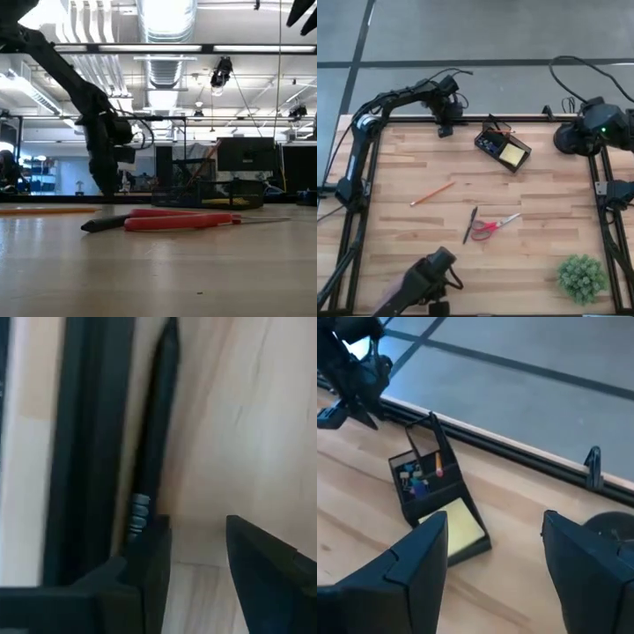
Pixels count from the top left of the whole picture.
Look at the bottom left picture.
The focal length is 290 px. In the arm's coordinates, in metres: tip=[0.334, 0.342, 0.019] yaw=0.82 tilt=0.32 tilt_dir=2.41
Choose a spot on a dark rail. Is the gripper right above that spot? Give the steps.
Dark rail: pixel (86, 440)
Spot straight below the gripper: (197, 526)
Error right in the image ≈ -0.038 m
Error up in the image ≈ 0.032 m
Image right, in the arm's axes = (cos(yaw), sin(yaw)) = (cos(0.82), sin(0.82)) = (0.682, 0.731)
Image up, in the arm's axes = (-sin(yaw), cos(yaw)) = (-0.731, 0.682)
Move = error right * image right + error up * image up = -0.038 * (0.682, 0.731) + 0.032 * (-0.731, 0.682) = (-0.049, -0.006) m
New position = tip + move = (0.334, 0.342) + (-0.049, -0.006) = (0.285, 0.336) m
Length of the move = sqrt((-0.049)^2 + (-0.006)^2) = 0.049 m
Lined up (within 0.02 m)? 0.049 >= 0.02, so no
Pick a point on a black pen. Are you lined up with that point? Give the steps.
Black pen: pixel (151, 431)
Spot straight below the gripper: (197, 526)
Error right in the image ≈ -0.017 m
Error up in the image ≈ 0.036 m
Image right, in the arm's axes = (cos(yaw), sin(yaw)) = (cos(0.82), sin(0.82)) = (0.682, 0.731)
Image up, in the arm's axes = (-sin(yaw), cos(yaw)) = (-0.731, 0.682)
Move = error right * image right + error up * image up = -0.017 * (0.682, 0.731) + 0.036 * (-0.731, 0.682) = (-0.038, 0.012) m
New position = tip + move = (0.334, 0.342) + (-0.038, 0.012) = (0.296, 0.354) m
Length of the move = sqrt((-0.038)^2 + 0.012^2) = 0.040 m
Lined up (within 0.02 m)? 0.040 >= 0.02, so no
